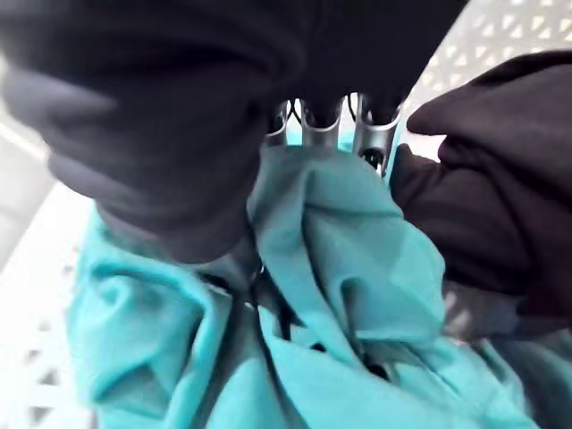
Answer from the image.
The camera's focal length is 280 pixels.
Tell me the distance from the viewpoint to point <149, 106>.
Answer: Depth: 5.2 centimetres.
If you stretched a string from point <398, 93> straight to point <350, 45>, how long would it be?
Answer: About 2.7 centimetres.
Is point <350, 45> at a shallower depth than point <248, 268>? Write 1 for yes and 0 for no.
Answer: 1
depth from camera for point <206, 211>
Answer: 7.9 centimetres.
